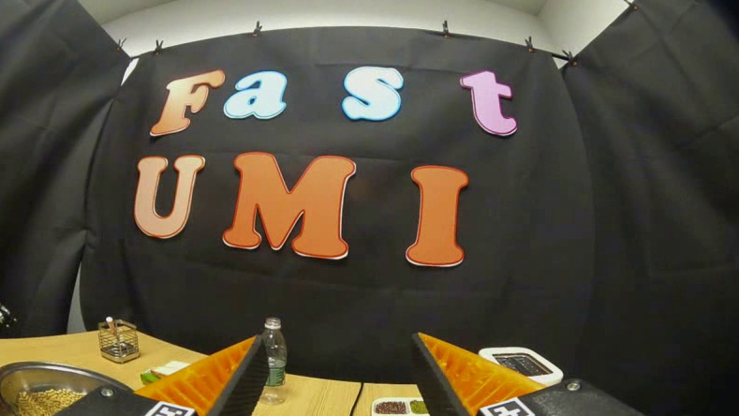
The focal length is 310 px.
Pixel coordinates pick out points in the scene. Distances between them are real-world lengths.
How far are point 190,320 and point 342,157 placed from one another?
2.340 feet

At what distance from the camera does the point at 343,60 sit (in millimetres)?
855

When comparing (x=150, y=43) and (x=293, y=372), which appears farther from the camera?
(x=150, y=43)

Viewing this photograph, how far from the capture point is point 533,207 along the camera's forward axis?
2.522 feet

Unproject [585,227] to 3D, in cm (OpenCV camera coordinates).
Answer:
(66.8, 6.5, 74.4)

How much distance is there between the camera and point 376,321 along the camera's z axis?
73.4 centimetres

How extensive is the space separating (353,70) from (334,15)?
48.30 inches

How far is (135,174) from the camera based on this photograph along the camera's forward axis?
78.7 cm

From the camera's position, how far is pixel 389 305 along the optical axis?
0.740 metres

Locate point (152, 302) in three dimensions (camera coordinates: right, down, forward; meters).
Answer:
(-0.692, 0.351, 0.738)

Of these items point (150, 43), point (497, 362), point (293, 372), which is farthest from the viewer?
point (150, 43)

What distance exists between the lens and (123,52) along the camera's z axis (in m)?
0.826

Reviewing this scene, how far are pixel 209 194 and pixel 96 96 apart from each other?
29.90 inches

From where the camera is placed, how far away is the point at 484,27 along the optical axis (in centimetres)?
164.0

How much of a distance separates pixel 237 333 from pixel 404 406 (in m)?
0.511

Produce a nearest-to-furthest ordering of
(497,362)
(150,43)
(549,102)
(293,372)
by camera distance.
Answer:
(497,362), (293,372), (549,102), (150,43)

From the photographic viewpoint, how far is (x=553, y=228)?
2.468 ft

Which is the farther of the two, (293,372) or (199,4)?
(199,4)

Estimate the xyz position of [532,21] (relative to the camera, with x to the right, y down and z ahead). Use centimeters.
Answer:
(138.0, -169.1, 169.8)

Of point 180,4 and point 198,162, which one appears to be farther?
point 180,4

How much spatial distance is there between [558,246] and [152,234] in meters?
1.229

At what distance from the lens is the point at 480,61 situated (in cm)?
87.1

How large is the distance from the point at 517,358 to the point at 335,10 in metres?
2.199
